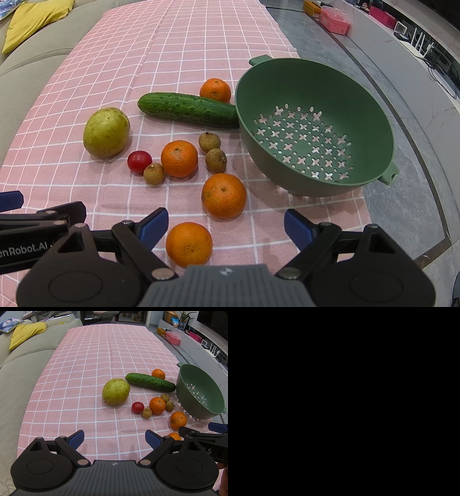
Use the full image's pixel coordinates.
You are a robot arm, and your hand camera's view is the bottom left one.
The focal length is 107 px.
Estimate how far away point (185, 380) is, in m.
0.321
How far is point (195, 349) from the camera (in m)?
1.136
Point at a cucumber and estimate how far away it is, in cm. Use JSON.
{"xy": [149, 381], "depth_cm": 28.5}
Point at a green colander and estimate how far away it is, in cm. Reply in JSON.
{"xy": [189, 377], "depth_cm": 31.2}
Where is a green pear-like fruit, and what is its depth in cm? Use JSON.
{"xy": [115, 391], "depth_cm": 23.0}
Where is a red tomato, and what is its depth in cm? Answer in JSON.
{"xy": [137, 407], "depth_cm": 25.0}
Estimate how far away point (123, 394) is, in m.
0.236
